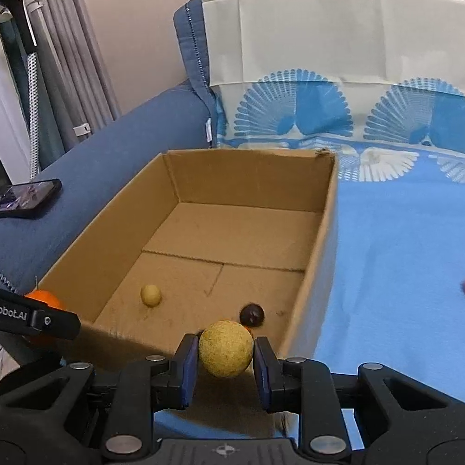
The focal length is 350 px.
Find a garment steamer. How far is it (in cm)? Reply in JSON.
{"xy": [22, 22], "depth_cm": 59.9}
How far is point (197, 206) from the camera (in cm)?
58.0
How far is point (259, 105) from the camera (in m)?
0.71
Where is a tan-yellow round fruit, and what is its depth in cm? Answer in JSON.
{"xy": [226, 348], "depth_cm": 12.8}
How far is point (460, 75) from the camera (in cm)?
50.6
